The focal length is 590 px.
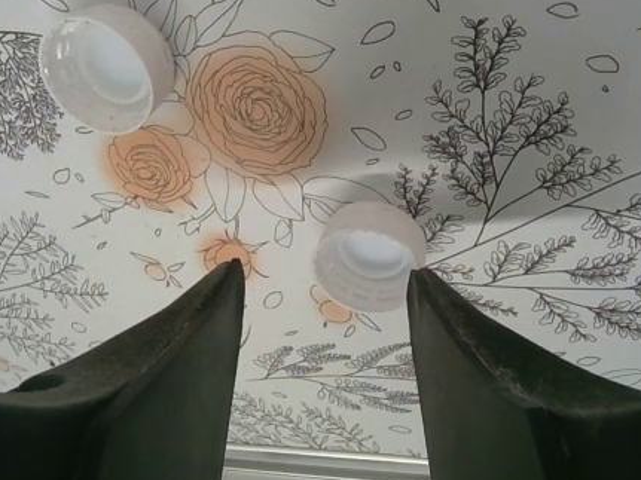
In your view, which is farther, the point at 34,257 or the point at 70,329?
the point at 70,329

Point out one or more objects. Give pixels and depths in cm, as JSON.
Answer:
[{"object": "tiny round white plastic cap", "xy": [369, 253], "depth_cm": 16.8}]

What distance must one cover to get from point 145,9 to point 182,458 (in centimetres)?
10.7

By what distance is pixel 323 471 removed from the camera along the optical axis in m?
0.257

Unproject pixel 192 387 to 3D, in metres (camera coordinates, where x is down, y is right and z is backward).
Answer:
(0.024, -0.021, -0.097)

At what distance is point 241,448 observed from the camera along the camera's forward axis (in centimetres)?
26.1

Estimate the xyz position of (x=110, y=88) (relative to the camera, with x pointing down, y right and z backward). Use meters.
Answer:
(-0.041, -0.056, -0.155)

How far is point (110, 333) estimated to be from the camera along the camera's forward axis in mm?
232

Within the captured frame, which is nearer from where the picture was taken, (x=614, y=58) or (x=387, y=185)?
(x=614, y=58)

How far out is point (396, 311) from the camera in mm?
186

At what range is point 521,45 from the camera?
0.412ft

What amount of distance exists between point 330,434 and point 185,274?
0.090 metres

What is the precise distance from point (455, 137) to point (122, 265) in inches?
4.91

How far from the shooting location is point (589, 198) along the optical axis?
14.4cm

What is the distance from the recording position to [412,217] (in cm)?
16.2

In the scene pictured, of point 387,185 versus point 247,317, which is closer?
point 387,185

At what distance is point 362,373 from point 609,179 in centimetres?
10.8

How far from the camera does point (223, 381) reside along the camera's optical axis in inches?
4.86
